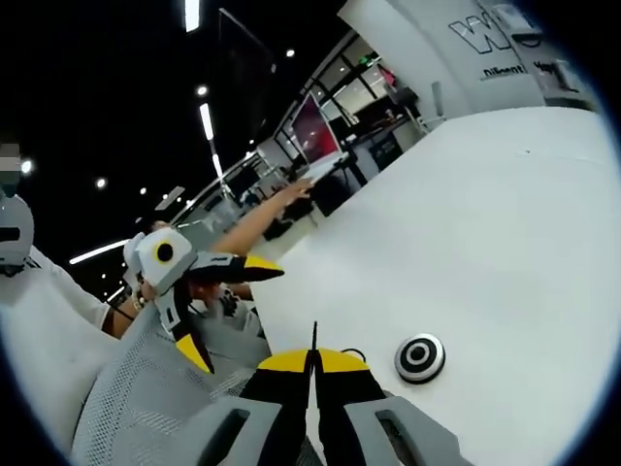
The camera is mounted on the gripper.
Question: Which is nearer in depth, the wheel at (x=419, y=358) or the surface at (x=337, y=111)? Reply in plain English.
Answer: The wheel at (x=419, y=358) sits closer.

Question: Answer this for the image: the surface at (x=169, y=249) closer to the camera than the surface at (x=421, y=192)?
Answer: yep

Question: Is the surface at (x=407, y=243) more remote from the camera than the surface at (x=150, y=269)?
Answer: yep

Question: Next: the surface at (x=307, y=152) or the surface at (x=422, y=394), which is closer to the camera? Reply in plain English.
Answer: The surface at (x=422, y=394), it seems.

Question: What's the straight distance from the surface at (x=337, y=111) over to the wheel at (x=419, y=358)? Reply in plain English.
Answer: Roughly 4166mm.

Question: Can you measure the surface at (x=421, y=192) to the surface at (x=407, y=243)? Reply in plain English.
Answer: Looks like 161mm.

